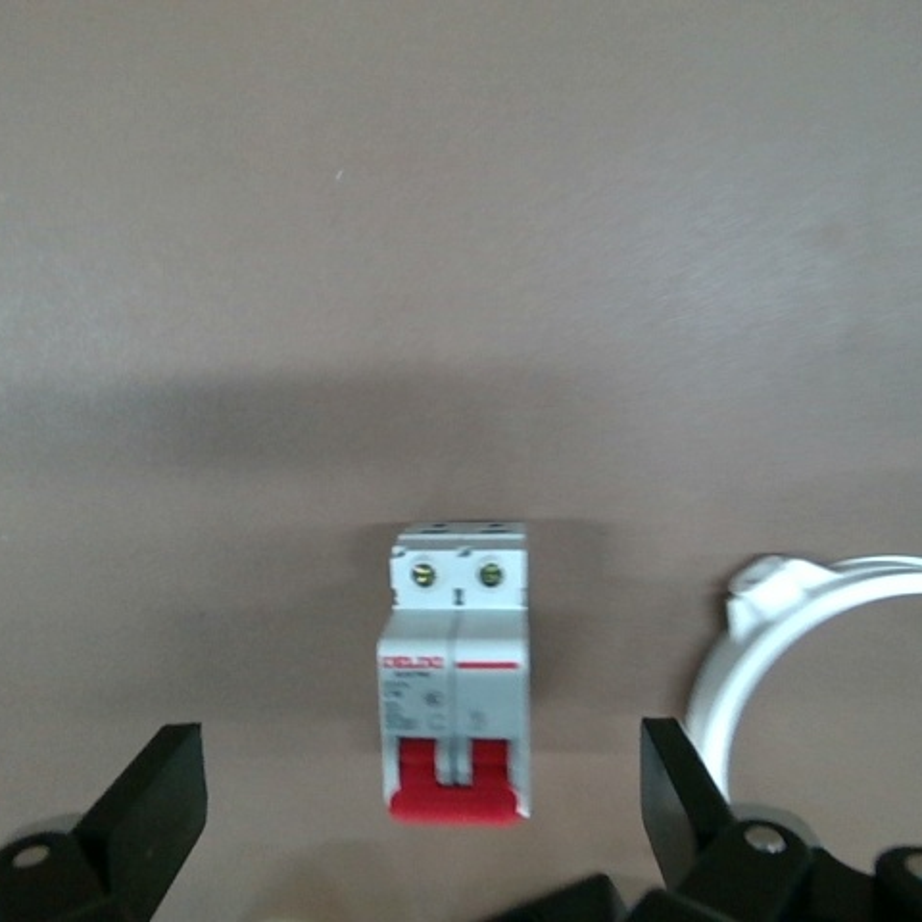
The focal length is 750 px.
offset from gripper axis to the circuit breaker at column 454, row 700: right: 0.007 meters, up: 0.001 meters
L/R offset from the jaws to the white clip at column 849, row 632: right: 0.130 meters
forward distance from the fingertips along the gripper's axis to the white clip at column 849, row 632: 0.067 meters
